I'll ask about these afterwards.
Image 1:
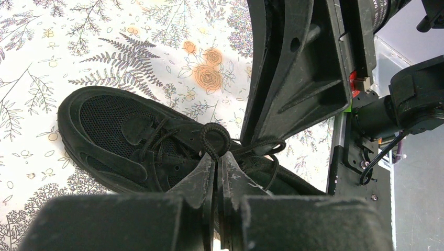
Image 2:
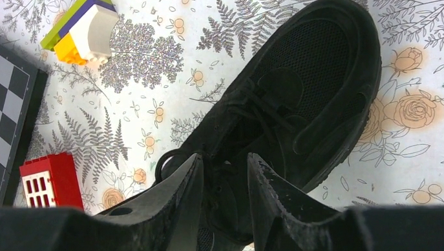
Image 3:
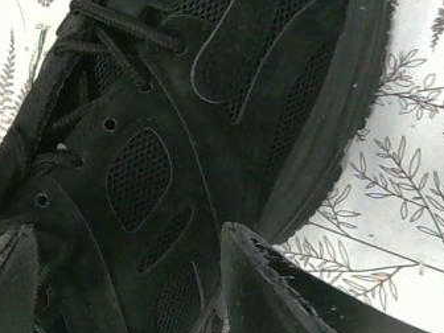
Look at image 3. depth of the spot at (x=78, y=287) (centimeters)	16.9
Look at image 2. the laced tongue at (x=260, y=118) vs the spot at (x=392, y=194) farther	spot at (x=392, y=194)
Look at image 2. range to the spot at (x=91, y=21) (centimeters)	30.1
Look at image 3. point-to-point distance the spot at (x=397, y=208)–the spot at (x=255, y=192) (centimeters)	5.6
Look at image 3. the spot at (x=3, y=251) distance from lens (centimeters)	11.4
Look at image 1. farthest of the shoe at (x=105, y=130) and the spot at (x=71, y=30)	spot at (x=71, y=30)
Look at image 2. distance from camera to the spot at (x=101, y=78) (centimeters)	34.2
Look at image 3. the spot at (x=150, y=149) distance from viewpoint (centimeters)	17.2
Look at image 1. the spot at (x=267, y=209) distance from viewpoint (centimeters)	3.2
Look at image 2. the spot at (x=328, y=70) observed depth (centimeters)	16.9
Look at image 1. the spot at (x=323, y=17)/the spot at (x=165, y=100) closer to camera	spot at (x=323, y=17)
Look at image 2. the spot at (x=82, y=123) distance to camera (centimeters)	36.0
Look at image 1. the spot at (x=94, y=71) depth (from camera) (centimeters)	27.1
